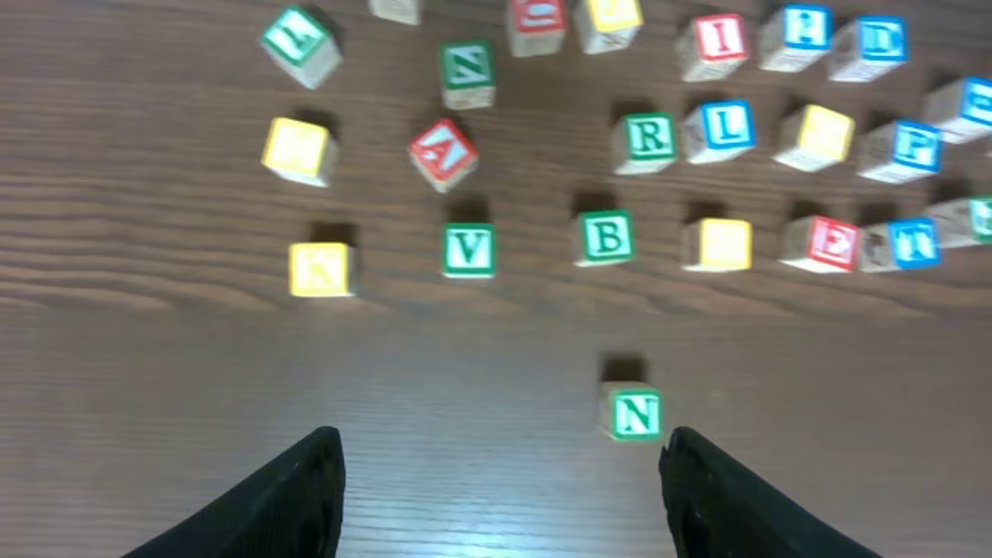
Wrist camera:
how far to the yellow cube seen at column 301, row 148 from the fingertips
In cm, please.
Looks like 25.2 cm.
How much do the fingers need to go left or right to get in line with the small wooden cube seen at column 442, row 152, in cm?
Something like 3.4 cm to the left.
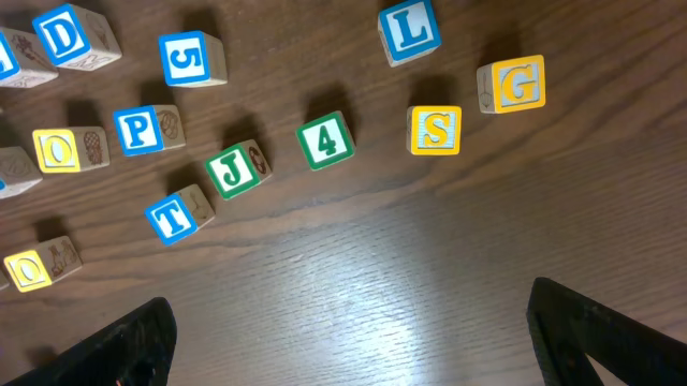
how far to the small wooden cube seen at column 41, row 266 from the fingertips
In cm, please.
Looks like 28.0 cm.
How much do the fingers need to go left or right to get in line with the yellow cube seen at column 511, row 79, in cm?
Something like 10.0 cm to the right.
